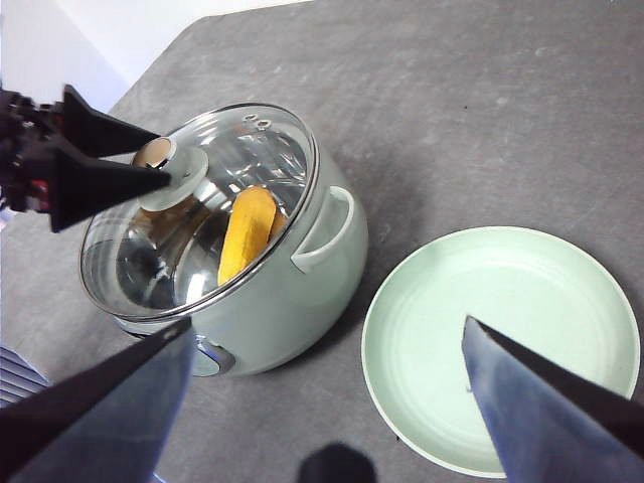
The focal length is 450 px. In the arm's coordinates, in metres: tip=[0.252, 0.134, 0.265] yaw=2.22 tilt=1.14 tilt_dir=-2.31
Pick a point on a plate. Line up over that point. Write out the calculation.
Plate: at (508, 287)
Where the gripper would land: below the image
Error right in the image ≈ 0.072 m
Error up in the image ≈ 0.158 m
Image right, in the arm's axes = (cos(yaw), sin(yaw)) = (cos(2.22), sin(2.22)) = (-0.605, 0.797)
Image up, in the arm's axes = (-sin(yaw), cos(yaw)) = (-0.797, -0.605)
Move = error right × image right + error up × image up = 0.072 × (-0.605, 0.797) + 0.158 × (-0.797, -0.605) = (-0.169, -0.038) m
Goal = tip + move = (0.252, 0.134) + (-0.169, -0.038) = (0.083, 0.096) m
Length of the move = √((-0.169)² + (-0.038)²) = 0.173 m
Already lined up (within 0.02 m)? 0.173 ≥ 0.02, so no
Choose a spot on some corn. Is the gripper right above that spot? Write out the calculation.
Corn: at (247, 234)
Where the gripper would land: below the image
Error right in the image ≈ -0.149 m
Error up in the image ≈ 0.230 m
Image right, in the arm's axes = (cos(yaw), sin(yaw)) = (cos(2.22), sin(2.22)) = (-0.605, 0.797)
Image up, in the arm's axes = (-sin(yaw), cos(yaw)) = (-0.797, -0.605)
Move = error right × image right + error up × image up = -0.149 × (-0.605, 0.797) + 0.230 × (-0.797, -0.605) = (-0.093, -0.258) m
Goal = tip + move = (0.252, 0.134) + (-0.093, -0.258) = (0.159, -0.124) m
Length of the move = √((-0.093)² + (-0.258)²) = 0.274 m
Lined up (within 0.02 m)? 0.274 ≥ 0.02, so no
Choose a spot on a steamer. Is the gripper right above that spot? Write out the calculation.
Steamer: at (273, 292)
Where the gripper would land: below the image
Error right in the image ≈ -0.102 m
Error up in the image ≈ 0.135 m
Image right, in the arm's axes = (cos(yaw), sin(yaw)) = (cos(2.22), sin(2.22)) = (-0.605, 0.797)
Image up, in the arm's axes = (-sin(yaw), cos(yaw)) = (-0.797, -0.605)
Move = error right × image right + error up × image up = -0.102 × (-0.605, 0.797) + 0.135 × (-0.797, -0.605) = (-0.046, -0.163) m
Goal = tip + move = (0.252, 0.134) + (-0.046, -0.163) = (0.206, -0.029) m
Length of the move = √((-0.046)² + (-0.163)²) = 0.169 m
Lined up (within 0.02 m)? 0.169 ≥ 0.02, so no
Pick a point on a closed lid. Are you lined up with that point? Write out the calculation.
Closed lid: at (202, 211)
Where the gripper would land: below the image
Error right in the image ≈ -0.225 m
Error up in the image ≈ 0.304 m
Image right, in the arm's axes = (cos(yaw), sin(yaw)) = (cos(2.22), sin(2.22)) = (-0.605, 0.797)
Image up, in the arm's axes = (-sin(yaw), cos(yaw)) = (-0.797, -0.605)
Move = error right × image right + error up × image up = -0.225 × (-0.605, 0.797) + 0.304 × (-0.797, -0.605) = (-0.106, -0.363) m
Goal = tip + move = (0.252, 0.134) + (-0.106, -0.363) = (0.146, -0.229) m
Length of the move = √((-0.106)² + (-0.363)²) = 0.378 m
Lined up (within 0.02 m)? 0.378 ≥ 0.02, so no
